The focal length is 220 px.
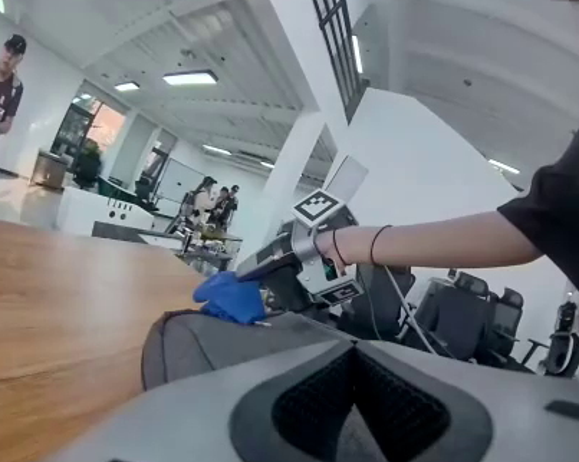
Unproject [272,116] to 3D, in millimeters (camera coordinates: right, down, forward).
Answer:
(-333, -1782, 3271)

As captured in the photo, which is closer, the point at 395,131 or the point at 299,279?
the point at 299,279

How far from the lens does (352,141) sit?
3.094 metres

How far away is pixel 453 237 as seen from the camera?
215 millimetres

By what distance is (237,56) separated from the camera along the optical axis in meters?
2.336

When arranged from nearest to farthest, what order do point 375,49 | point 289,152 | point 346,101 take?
point 289,152 < point 346,101 < point 375,49

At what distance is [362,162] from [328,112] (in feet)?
2.940

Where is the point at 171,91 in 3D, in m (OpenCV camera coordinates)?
(-2.569, -2.812, 4.036)

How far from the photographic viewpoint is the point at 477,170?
2.290 m

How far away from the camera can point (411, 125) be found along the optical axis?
278.0cm

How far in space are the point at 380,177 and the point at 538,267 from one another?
2724 millimetres

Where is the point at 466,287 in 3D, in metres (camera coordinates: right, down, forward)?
(1.575, 0.537, 1.505)

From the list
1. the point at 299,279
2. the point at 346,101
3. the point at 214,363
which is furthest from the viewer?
the point at 346,101

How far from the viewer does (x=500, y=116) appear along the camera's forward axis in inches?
140.18

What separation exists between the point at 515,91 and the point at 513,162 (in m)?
3.270

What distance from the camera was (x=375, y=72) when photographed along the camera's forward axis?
4.678 m

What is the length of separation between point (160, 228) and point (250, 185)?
2568mm

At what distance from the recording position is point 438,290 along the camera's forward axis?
66.84 inches

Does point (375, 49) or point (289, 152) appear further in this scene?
point (375, 49)

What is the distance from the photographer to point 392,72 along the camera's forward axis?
4.078 metres

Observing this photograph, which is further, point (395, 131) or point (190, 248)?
point (395, 131)

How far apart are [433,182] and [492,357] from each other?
2.307m

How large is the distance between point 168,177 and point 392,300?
207.07 inches
